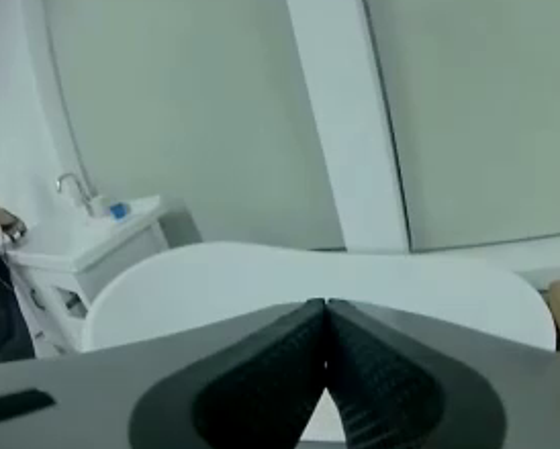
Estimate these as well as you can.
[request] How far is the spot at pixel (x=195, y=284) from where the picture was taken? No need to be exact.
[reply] 48 in
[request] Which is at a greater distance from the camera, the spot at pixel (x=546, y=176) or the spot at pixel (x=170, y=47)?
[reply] The spot at pixel (x=170, y=47)
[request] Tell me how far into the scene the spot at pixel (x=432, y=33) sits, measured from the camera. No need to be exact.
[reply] 32 in
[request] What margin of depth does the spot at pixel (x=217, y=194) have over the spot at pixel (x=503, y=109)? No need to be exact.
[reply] 25 in
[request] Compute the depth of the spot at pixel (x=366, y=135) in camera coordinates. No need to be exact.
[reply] 37 in
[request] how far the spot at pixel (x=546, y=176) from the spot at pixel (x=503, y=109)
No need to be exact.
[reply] 12 in
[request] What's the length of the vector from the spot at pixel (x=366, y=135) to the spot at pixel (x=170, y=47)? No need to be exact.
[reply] 37 in
